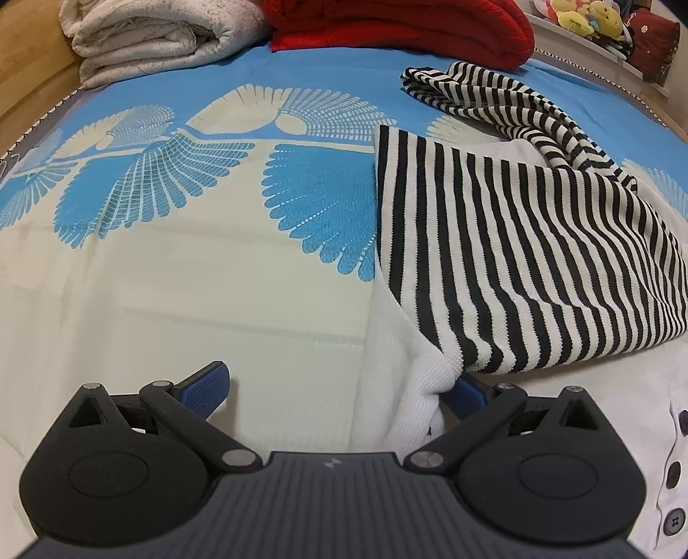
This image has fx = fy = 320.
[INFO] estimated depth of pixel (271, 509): 0.045 m.
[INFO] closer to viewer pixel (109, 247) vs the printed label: No printed label visible.
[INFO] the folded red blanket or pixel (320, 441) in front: Pixel (320, 441).
